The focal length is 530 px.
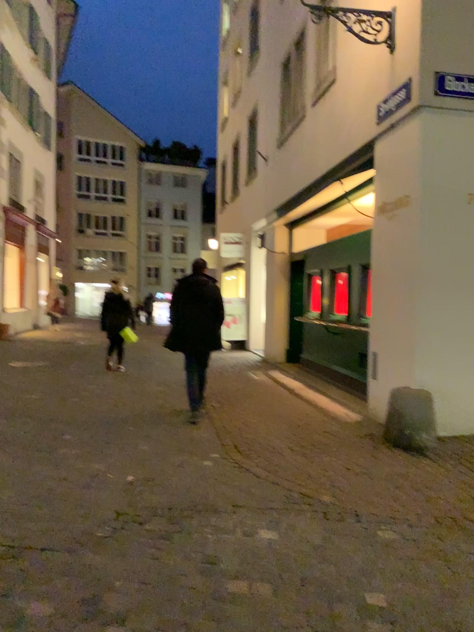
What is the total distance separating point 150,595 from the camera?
2.22 metres

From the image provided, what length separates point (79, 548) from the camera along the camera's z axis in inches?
102

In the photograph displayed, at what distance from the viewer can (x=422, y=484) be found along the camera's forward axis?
367cm

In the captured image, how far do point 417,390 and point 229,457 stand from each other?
6.24ft

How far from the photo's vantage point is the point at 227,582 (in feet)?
7.65

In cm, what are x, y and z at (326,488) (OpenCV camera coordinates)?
(60, 120, 351)

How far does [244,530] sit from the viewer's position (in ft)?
9.34

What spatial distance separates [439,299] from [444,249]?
17.7 inches

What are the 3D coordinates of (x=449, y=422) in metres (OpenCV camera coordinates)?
(1.91, 1.01, 4.71)

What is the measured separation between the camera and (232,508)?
3137 millimetres

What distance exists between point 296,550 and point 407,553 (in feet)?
1.88

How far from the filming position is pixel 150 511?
3.05 m

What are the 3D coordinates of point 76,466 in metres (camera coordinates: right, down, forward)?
(-1.14, 1.12, 3.74)

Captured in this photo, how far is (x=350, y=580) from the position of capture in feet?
7.88

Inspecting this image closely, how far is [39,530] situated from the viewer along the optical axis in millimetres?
2744
